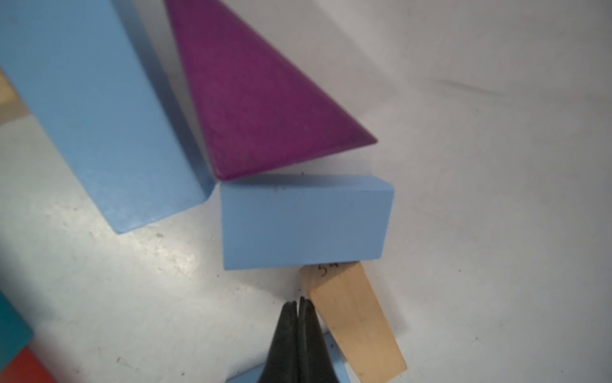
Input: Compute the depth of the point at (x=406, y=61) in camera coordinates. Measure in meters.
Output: 0.078 meters.
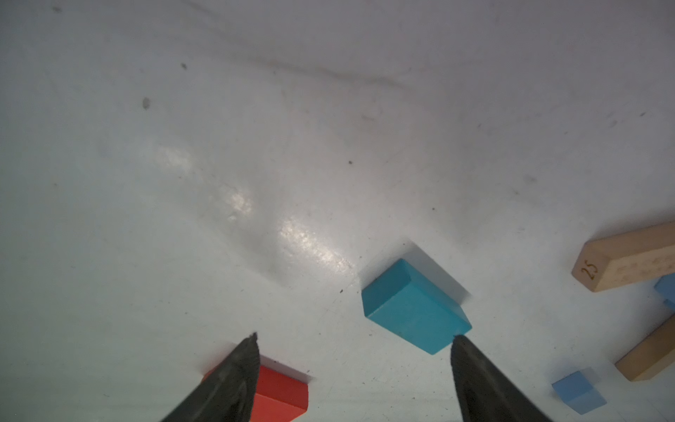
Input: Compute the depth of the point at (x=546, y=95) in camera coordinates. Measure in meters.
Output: 0.086 meters.
